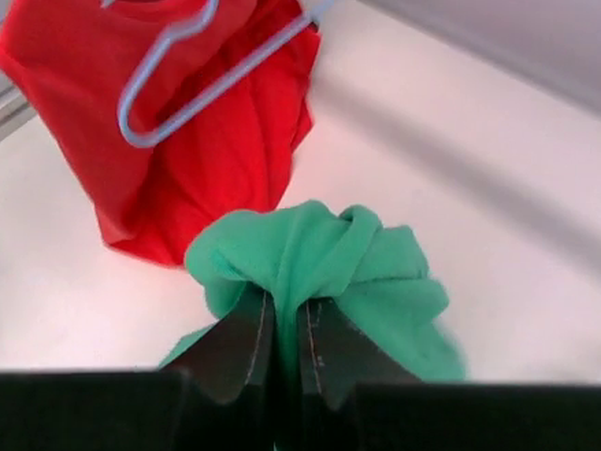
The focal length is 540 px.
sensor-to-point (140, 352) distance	51 centimeters
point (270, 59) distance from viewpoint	62 centimeters
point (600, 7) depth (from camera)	57 centimeters
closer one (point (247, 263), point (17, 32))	Point (247, 263)
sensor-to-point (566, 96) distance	67 centimeters
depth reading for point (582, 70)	63 centimeters
